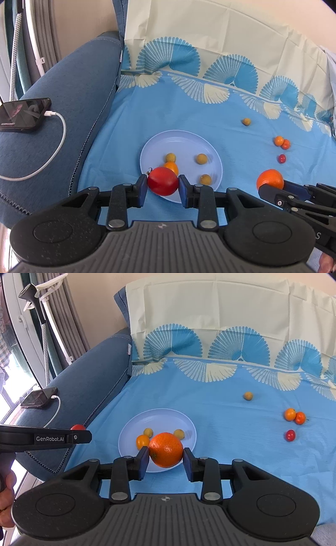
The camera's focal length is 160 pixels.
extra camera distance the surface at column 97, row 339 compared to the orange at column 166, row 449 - 78 cm
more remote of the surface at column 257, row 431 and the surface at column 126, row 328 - the surface at column 126, row 328
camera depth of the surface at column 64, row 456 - 34 cm
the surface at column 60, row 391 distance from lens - 37 cm
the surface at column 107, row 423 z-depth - 45 cm
